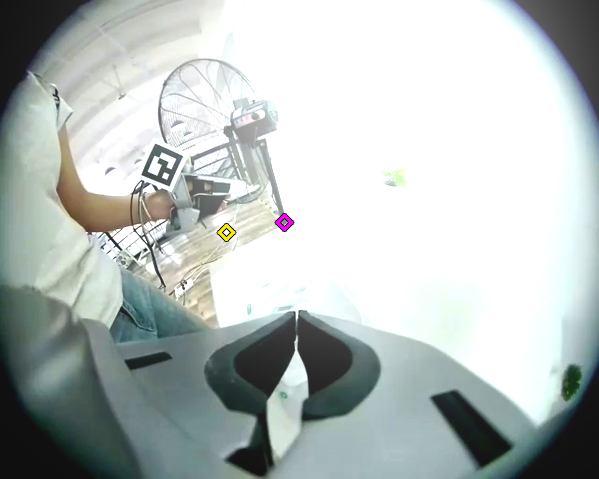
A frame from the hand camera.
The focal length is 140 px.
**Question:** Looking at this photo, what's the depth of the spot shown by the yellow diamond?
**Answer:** 160.7 centimetres.

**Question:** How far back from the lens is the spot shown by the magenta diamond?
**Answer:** 91.0 centimetres.

